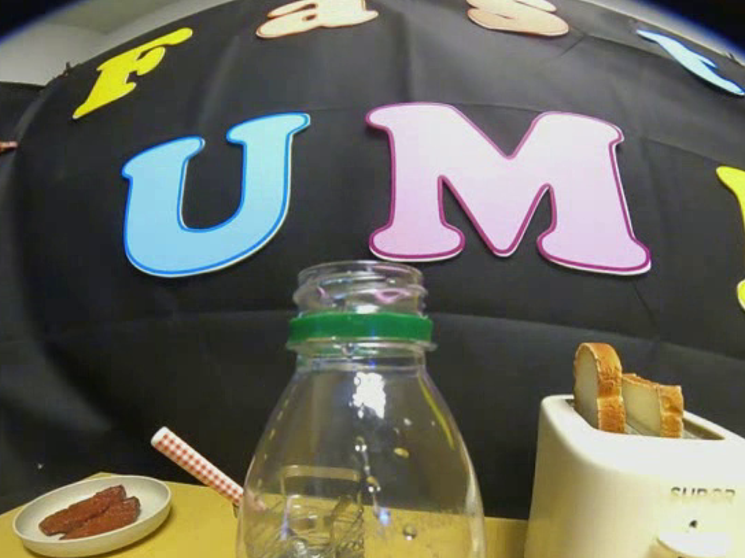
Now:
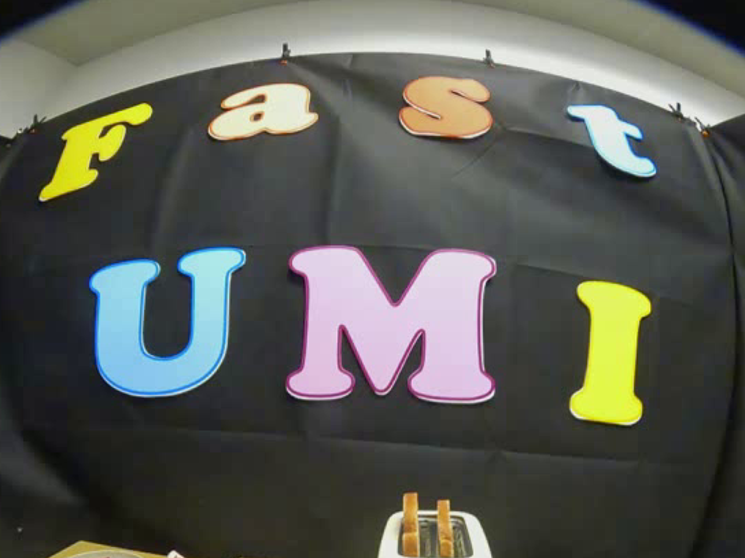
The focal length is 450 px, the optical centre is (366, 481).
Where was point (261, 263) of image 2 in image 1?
[330, 125]
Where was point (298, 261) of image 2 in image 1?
[377, 116]
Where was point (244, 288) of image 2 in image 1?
[310, 151]
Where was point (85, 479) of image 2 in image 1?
[114, 396]
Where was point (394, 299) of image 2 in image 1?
[506, 152]
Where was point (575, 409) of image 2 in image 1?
[744, 300]
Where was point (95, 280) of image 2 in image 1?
[128, 166]
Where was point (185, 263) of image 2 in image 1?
[236, 133]
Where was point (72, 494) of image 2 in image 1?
[98, 417]
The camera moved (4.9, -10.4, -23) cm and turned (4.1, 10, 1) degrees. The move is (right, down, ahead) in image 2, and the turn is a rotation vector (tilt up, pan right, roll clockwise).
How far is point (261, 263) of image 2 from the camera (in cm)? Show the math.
In image 1: (330, 125)
Lens distortion: too large to triangulate
Depth by eye: about 66.9 cm
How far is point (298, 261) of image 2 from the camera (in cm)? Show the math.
In image 1: (377, 116)
Lens distortion: too large to triangulate
Depth by eye: about 65.8 cm
